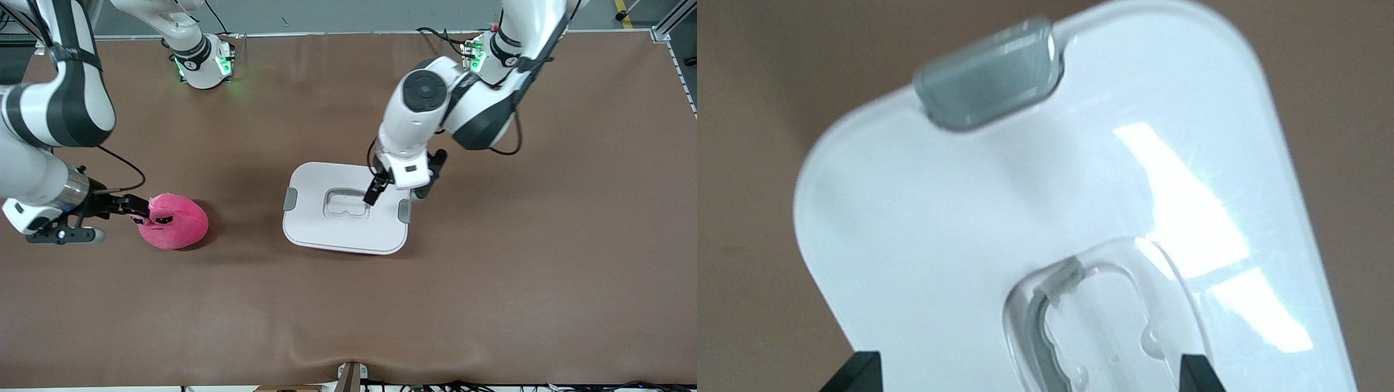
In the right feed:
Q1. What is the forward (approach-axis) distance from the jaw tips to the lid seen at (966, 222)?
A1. 8.5 cm.

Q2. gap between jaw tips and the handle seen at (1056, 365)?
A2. 11.1 cm.

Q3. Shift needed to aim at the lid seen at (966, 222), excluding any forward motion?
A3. Left by 3.6 cm / up by 3.9 cm.

